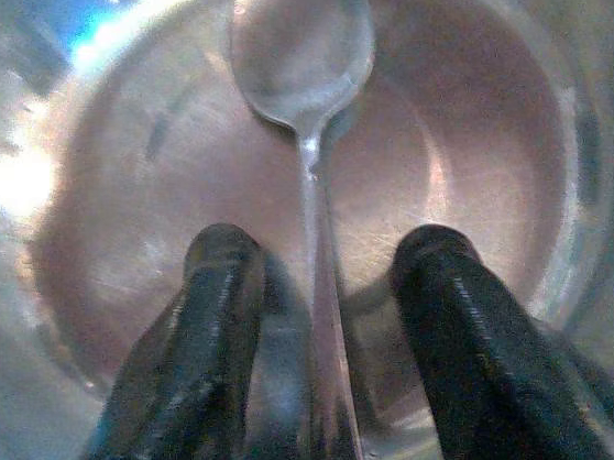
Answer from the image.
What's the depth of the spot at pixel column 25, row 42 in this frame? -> 12.0 cm.
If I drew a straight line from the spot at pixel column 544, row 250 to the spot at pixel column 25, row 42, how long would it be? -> 14.6 cm.
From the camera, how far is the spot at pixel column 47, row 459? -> 9.2 cm.
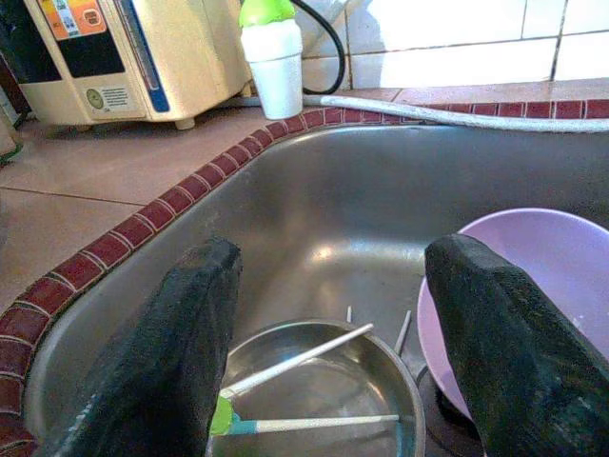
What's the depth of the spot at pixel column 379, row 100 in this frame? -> 37.8 cm.
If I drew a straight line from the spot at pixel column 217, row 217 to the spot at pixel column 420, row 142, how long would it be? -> 18.3 cm.
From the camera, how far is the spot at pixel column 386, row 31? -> 38.8 cm.
